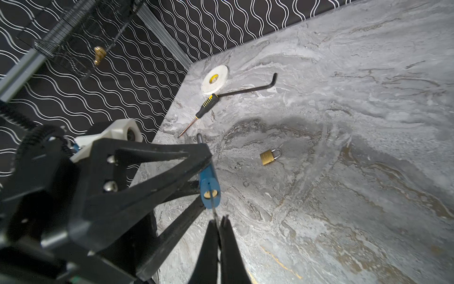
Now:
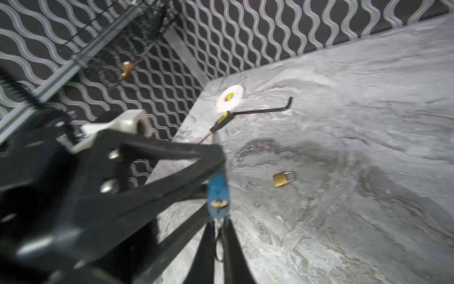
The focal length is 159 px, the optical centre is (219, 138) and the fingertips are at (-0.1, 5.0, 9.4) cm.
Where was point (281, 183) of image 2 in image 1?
[268, 161]
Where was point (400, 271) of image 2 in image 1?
[378, 230]
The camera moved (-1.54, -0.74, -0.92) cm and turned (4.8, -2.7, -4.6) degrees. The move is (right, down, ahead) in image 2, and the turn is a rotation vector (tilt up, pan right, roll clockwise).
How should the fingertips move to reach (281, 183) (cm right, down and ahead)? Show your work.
Same point in image 1: (268, 161)
Lens distortion: small
Corrected for the turn = (268, 161) rotated by (-4.8, 2.7, 4.6) degrees = (275, 180)
Shift in x = 275 − 281 = -6 px, too small to triangulate
Estimated depth ≈ 31.1 cm
Right of the camera ≈ 12.2 cm
Down from the camera ≈ 8.4 cm
From the fingertips = (right, down, depth) − fingertips = (12.2, 8.4, 31.1) − (-0.1, 5.0, 9.4) = (12.3, 3.4, 21.7) cm
Between the fingers? no
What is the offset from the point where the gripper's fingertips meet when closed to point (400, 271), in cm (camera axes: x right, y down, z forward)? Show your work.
Same point in image 1: (378, 230)
Lens distortion: small
Corrected for the turn = (378, 230) rotated by (-4.8, 2.7, 4.6) degrees = (395, 269)
Shift in x = 395 − 400 = -5 px, too small to triangulate
Estimated depth ≈ 18.7 cm
Right of the camera ≈ 21.4 cm
Down from the camera ≈ 14.7 cm
From the fingertips = (right, down, depth) − fingertips = (21.4, 14.7, 18.7) − (-0.1, 5.0, 9.4) = (21.5, 9.7, 9.3) cm
Between the fingers? no
